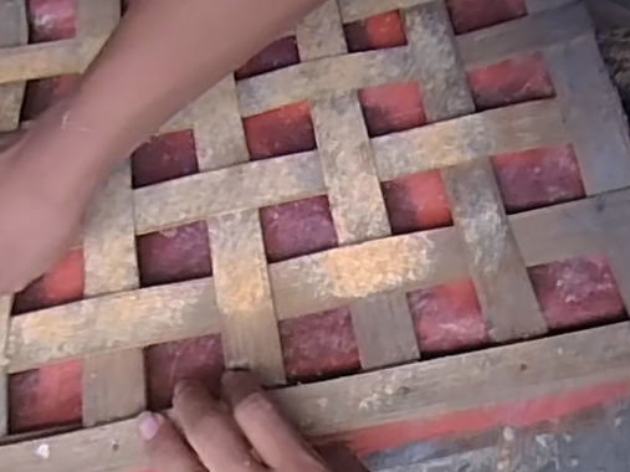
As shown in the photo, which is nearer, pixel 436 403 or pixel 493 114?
pixel 436 403

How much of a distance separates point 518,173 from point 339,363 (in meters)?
0.153

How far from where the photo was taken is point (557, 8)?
1.446 ft

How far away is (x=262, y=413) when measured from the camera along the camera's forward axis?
36.0 cm

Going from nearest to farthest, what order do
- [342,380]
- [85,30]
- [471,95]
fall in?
[342,380]
[471,95]
[85,30]

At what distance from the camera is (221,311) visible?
423 mm

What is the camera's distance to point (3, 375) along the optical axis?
0.430 m

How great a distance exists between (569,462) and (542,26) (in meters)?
0.313

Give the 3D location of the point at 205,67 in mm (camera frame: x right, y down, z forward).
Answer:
(-47, -74, 317)

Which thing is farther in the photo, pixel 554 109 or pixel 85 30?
pixel 85 30

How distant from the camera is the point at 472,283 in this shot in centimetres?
40.5

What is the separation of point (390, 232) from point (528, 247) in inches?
3.11

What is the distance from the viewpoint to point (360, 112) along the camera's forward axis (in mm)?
443

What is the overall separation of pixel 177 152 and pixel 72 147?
0.446ft

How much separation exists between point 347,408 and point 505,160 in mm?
170

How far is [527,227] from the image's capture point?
413 millimetres

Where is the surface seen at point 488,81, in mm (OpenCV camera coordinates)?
(111, -99, 448)

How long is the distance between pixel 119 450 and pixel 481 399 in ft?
0.611

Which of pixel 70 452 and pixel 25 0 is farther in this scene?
pixel 25 0

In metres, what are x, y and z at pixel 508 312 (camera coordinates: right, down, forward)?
(0.106, 0.040, 0.394)

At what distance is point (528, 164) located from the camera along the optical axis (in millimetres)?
430

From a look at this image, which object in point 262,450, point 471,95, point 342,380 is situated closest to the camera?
point 262,450

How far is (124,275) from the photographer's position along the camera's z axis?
1.433ft
